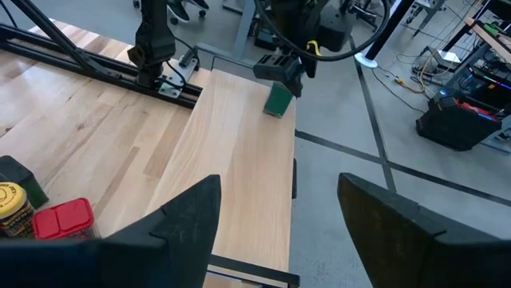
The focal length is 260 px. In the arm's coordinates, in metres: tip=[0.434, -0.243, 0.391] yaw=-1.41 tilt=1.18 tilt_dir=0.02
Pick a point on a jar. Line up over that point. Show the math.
Jar: at (13, 210)
Going straight down, the gripper lands: below the image
Offset right in the image ≈ -0.237 m
Offset up in the image ≈ 0.109 m
Image right, in the arm's axes = (cos(yaw), sin(yaw)) = (cos(-1.41), sin(-1.41)) = (0.160, -0.987)
Image up, in the arm's axes = (-sin(yaw), cos(yaw)) = (0.987, 0.160)
Move = offset right × image right + offset up × image up = -0.237 × (0.160, -0.987) + 0.109 × (0.987, 0.160) = (0.070, 0.251) m
Goal = tip + move = (0.434, -0.243) + (0.070, 0.251) = (0.504, 0.008) m
Length of the move = √(0.070² + 0.251²) = 0.261 m
Lined up to begin with (within 0.02 m)? 0.261 ≥ 0.02, so no
